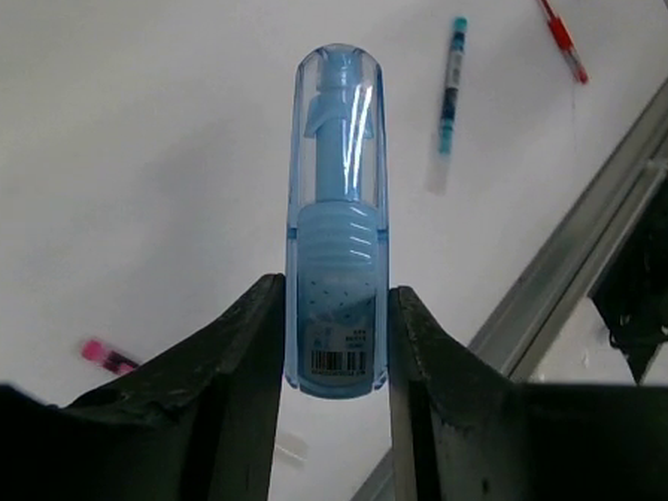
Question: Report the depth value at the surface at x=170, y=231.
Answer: Looks like 31.9 centimeters.

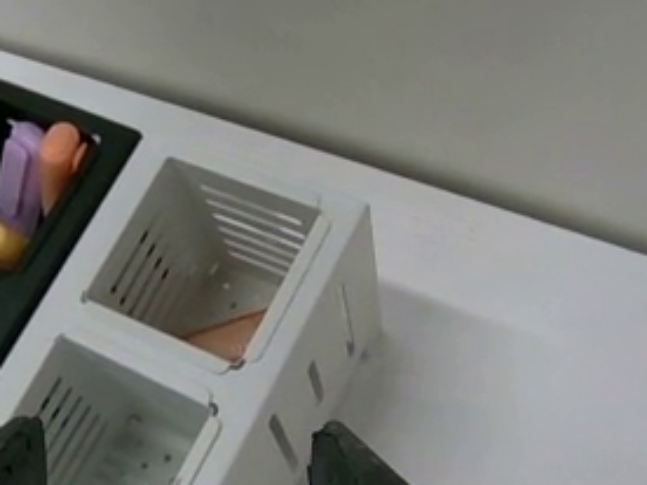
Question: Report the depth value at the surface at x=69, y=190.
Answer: Looks like 39.4 centimeters.

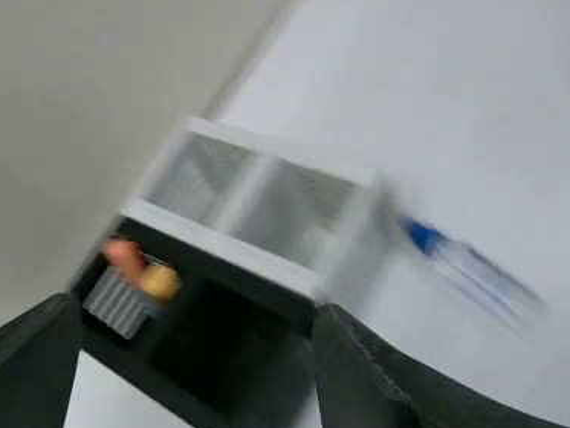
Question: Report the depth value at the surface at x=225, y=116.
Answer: Looks like 68.9 centimeters.

